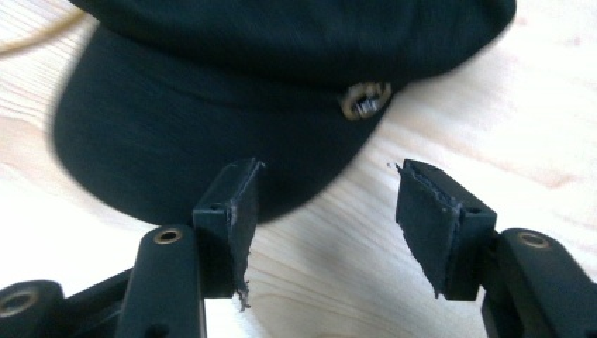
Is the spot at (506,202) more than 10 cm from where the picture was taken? Yep
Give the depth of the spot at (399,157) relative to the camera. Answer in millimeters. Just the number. 167
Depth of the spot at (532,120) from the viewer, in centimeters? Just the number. 17
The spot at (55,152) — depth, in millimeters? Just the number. 167
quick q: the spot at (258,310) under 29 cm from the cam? Yep
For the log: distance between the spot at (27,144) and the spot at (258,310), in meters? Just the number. 0.16
